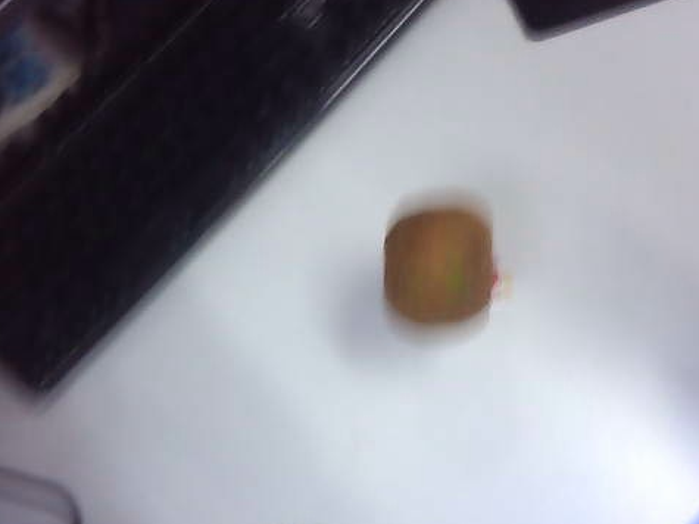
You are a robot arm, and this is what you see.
<question>Checking: how far is the kiwi at <439, 265> from my camera right now?</question>
<answer>around 304 mm</answer>
<question>how far apart the kiwi at <439, 265> and point <639, 125></question>
<answer>around 213 mm</answer>
<question>Is the separation between point <116, 315> and the camera under 160 mm? Reply YES or NO.</question>
<answer>NO</answer>
<question>camera to point <312, 47> distance pls</question>
<answer>around 438 mm</answer>
